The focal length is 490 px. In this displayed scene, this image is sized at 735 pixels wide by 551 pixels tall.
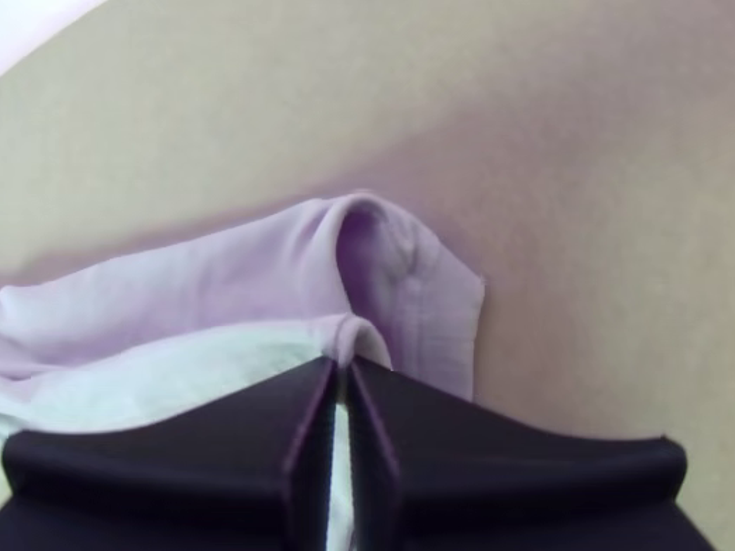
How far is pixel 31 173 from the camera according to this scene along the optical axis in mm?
242

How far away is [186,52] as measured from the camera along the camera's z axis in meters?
0.19

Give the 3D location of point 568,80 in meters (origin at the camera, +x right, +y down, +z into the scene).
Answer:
(0.070, -0.066, 0.147)

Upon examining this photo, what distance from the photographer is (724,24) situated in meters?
0.12

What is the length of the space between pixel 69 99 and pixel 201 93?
0.10m

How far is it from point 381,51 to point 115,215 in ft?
0.50

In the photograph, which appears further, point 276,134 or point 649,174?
point 276,134

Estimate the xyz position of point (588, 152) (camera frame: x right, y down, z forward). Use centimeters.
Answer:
(7.6, -4.1, 14.9)

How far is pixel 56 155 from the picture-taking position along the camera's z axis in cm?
23.2

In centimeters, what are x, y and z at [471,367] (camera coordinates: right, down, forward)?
(3.6, 3.2, 16.4)

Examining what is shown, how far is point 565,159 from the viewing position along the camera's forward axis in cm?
15.2

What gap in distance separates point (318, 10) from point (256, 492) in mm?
184

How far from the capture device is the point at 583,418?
0.16 metres

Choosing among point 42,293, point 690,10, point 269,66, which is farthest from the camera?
point 42,293

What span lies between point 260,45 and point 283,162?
0.173 ft

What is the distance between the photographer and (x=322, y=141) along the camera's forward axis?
0.18 metres

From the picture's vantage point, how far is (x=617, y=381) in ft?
0.51

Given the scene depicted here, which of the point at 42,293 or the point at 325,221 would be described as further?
the point at 42,293

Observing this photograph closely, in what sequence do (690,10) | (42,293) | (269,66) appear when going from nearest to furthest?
(690,10) < (269,66) < (42,293)

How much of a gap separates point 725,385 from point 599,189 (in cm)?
9.1

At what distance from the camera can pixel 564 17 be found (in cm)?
14.4

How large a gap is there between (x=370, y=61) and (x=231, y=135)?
67 millimetres

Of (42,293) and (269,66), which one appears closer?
(269,66)
